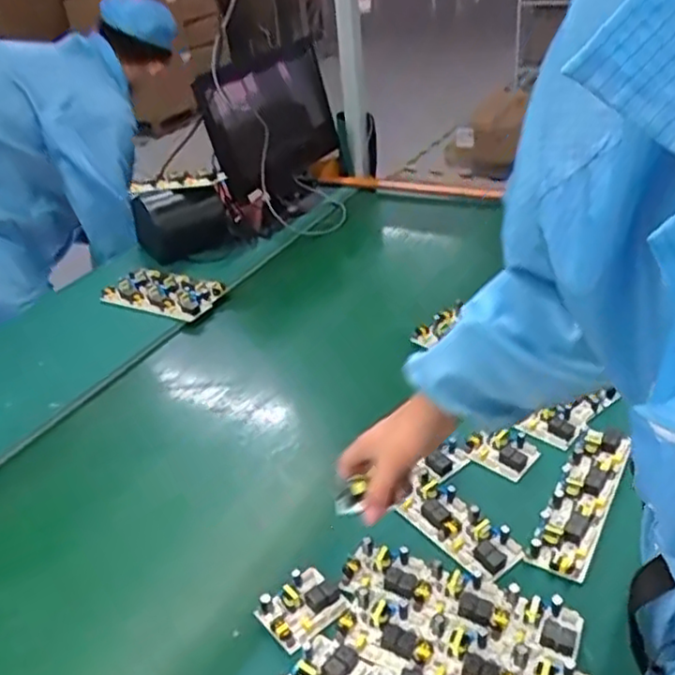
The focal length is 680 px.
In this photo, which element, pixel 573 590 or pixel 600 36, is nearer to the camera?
pixel 600 36

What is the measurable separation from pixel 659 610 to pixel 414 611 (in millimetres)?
248

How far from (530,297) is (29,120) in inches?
67.75

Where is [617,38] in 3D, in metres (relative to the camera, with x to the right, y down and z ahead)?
(0.099, -0.105, 0.241)

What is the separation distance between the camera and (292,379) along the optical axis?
1323 mm

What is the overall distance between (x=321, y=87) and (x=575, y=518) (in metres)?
1.383

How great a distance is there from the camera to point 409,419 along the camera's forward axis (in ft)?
2.108

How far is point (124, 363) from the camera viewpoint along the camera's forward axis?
119.3 centimetres

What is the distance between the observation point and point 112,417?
43.57 inches

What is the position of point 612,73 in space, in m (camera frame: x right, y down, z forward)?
(0.099, -0.095, 0.246)

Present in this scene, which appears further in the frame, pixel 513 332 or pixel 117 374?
pixel 117 374

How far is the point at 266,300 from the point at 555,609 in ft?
2.870

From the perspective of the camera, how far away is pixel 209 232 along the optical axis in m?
1.554

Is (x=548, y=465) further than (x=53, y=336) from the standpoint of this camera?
No

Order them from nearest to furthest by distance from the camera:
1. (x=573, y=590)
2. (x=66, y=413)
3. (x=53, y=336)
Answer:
(x=573, y=590), (x=66, y=413), (x=53, y=336)

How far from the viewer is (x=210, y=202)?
5.071 feet

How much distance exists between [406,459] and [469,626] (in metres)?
0.189

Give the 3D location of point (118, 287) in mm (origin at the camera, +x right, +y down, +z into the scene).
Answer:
(-449, -103, 1404)

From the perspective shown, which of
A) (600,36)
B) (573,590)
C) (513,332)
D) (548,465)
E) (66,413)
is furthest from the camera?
(66,413)

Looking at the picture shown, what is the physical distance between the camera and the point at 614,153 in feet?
1.053

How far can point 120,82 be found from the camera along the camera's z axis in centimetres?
214.1

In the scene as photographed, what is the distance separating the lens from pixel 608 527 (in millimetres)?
768

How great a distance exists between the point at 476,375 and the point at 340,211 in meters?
1.179
